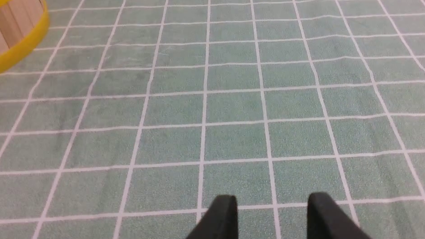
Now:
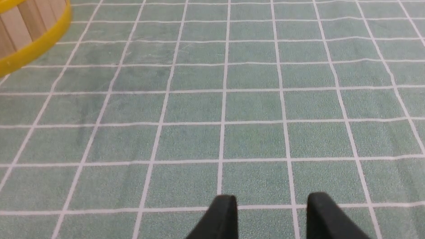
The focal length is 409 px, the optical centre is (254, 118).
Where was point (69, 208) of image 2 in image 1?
[47, 214]
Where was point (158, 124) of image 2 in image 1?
[137, 128]
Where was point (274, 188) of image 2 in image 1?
[255, 188]
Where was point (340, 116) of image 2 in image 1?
[321, 115]
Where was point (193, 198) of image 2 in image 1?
[173, 201]
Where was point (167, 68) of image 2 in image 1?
[147, 72]
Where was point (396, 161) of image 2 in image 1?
[376, 158]
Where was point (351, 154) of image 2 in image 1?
[331, 152]
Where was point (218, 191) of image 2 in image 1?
[199, 193]
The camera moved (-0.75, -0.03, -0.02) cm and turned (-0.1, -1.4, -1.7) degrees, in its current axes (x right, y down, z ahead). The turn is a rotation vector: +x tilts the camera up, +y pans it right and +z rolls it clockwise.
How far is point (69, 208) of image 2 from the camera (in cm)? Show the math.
In image 1: (47, 214)
Lens distortion: small
Corrected for the turn = (47, 214) rotated by (0.1, 1.4, 1.7) degrees = (57, 206)
Parallax in x = 57 - 69 = -12 px
Pixels from centre = 57 - 254 = -197 px
Depth = (focal length * move right - pixels from centre * move ahead) / parallax = (409 * (-0.75) - (-197) * (-0.02)) / (-12) = (-306.75 - 3.94) / (-12) = -310.69 / (-12) = 25.9 cm
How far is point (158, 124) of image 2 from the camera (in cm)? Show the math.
In image 1: (137, 128)
Lens distortion: small
Corrected for the turn = (137, 128) rotated by (0.1, 1.4, 1.7) degrees = (148, 124)
Parallax in x = 148 - 158 = -10 px
Pixels from centre = 148 - 254 = -106 px
Depth = (focal length * move right - pixels from centre * move ahead) / parallax = (409 * (-0.75) - (-106) * (-0.02)) / (-10) = (-306.75 - 2.12) / (-10) = -308.87 / (-10) = 30.9 cm
